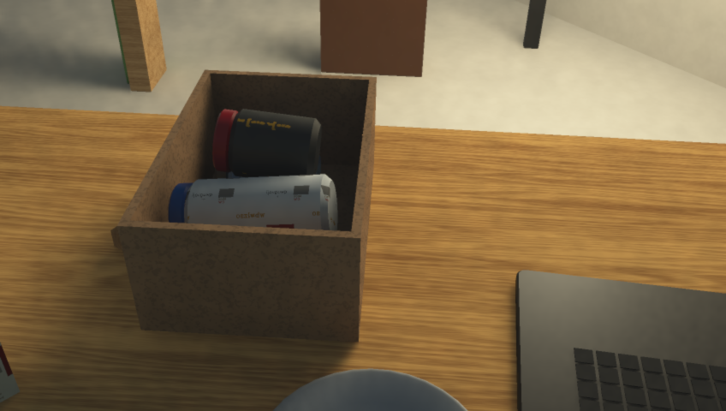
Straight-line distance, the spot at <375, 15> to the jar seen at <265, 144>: eighty-six inches.
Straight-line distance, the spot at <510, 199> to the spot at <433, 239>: five inches.
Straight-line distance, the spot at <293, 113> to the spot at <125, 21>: seventy-seven inches.
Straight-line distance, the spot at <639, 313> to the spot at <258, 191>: fifteen inches.
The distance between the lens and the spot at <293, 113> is thirty-three inches.
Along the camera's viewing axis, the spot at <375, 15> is one hundred eight inches out.
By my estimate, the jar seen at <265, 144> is twenty-six inches from the camera.
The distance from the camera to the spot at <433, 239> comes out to thirty inches.
